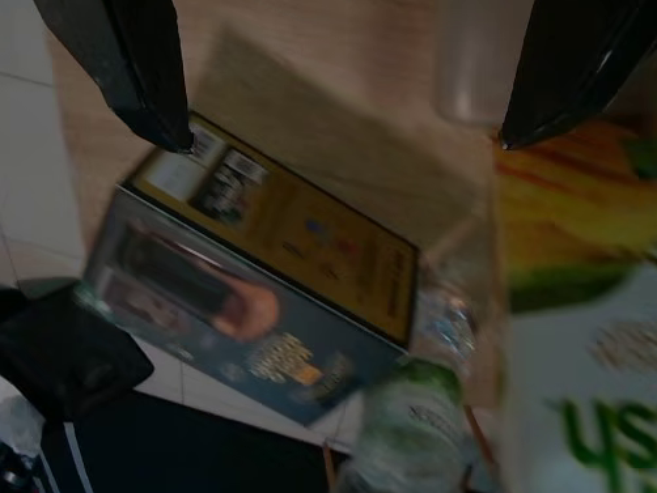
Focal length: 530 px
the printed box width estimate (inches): 5.4
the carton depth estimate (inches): 5.5
